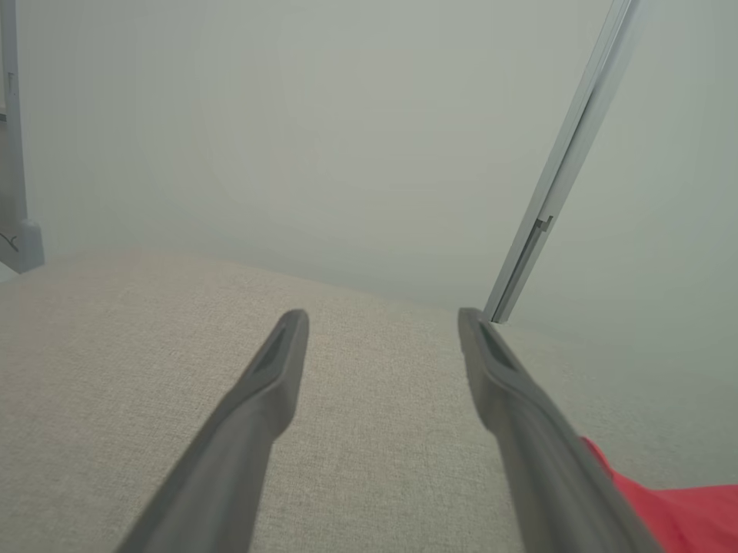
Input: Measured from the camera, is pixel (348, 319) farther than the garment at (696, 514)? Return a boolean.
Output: True
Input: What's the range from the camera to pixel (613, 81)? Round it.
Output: Its depth is about 0.67 m.
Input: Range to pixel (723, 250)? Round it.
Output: Close to 0.77 m.
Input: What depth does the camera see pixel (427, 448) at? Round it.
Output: Depth: 0.26 m.
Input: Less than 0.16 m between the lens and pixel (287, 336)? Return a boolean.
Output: True
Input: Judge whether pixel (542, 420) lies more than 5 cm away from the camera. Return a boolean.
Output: True
